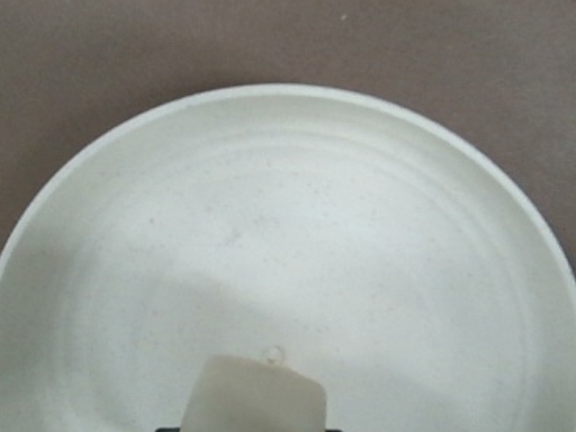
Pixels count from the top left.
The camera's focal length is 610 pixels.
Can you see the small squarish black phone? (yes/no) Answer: No.
what is distance of point (14, 144) to the camera Answer: Roughly 20.2 cm.
What's the spatial distance between point (85, 327) and point (374, 354)? Answer: Roughly 9.8 cm.
